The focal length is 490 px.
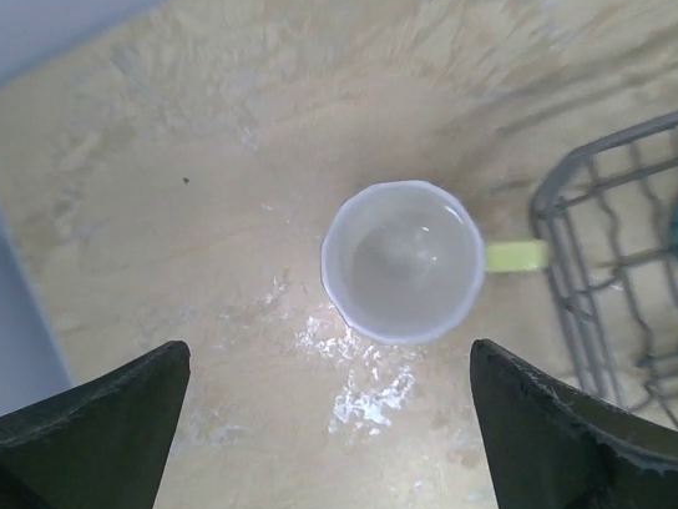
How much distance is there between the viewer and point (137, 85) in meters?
0.378

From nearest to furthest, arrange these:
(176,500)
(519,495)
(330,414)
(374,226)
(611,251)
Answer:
(519,495)
(374,226)
(611,251)
(330,414)
(176,500)

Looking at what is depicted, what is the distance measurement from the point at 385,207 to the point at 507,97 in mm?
143

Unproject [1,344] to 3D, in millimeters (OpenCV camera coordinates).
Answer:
(-274, 73, 397)

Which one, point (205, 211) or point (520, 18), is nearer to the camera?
point (520, 18)

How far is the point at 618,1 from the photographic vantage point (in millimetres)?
322

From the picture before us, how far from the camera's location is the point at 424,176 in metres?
0.350

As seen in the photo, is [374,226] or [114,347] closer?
[374,226]

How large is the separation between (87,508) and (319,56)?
328 mm

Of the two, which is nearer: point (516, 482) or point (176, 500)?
point (516, 482)

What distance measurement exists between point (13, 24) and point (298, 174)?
224 mm

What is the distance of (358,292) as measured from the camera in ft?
0.906

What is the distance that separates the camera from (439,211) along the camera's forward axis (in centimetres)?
25.3

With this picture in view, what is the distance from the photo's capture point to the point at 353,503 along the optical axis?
37.6 centimetres

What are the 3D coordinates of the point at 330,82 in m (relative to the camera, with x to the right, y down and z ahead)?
(-0.006, -0.124, 0.356)

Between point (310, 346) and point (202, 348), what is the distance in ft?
0.288

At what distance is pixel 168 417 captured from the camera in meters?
0.131

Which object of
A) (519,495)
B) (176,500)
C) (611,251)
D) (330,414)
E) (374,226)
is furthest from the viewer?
(176,500)

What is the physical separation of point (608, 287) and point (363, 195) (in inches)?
8.16

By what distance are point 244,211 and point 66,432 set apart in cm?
29.5

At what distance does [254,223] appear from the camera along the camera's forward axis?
1.219 feet

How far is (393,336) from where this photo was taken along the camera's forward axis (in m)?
0.247

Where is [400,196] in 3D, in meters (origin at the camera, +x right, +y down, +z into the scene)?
(0.032, -0.030, 0.253)
